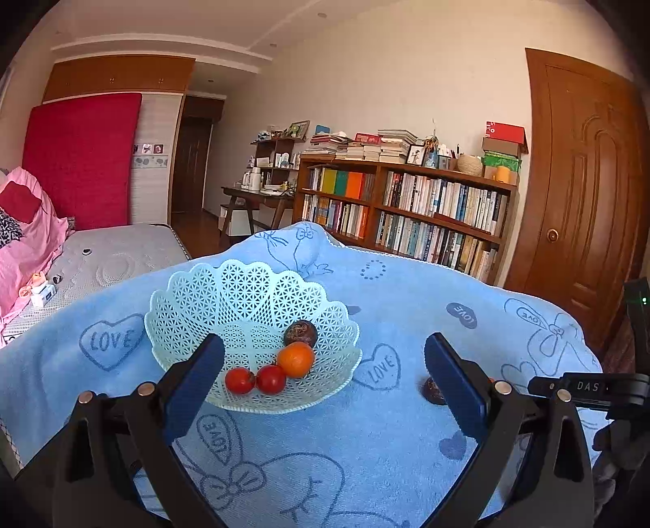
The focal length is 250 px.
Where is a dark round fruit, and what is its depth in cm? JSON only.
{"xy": [301, 330], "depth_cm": 27.1}
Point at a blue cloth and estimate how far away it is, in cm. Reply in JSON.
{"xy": [373, 455], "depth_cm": 16.1}
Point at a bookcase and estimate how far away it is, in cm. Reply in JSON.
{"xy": [375, 206], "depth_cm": 147.3}
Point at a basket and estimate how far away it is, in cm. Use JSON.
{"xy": [238, 301], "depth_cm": 30.8}
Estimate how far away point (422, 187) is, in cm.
129.4
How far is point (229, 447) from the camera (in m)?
0.147
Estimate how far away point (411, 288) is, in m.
0.470
